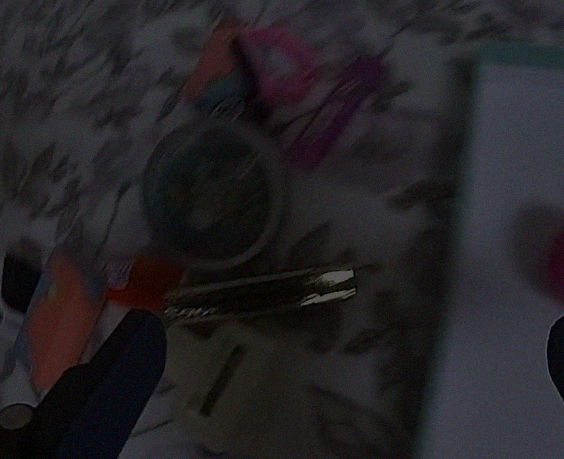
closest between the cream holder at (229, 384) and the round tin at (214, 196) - the cream holder
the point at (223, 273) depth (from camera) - 0.239 m
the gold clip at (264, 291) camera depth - 0.205 m
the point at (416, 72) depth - 0.272 m
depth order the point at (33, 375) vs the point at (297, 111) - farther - the point at (297, 111)
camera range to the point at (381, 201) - 0.240 m
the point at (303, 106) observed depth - 0.282 m
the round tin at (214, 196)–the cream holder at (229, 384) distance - 0.084 m
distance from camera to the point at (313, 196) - 0.252 m
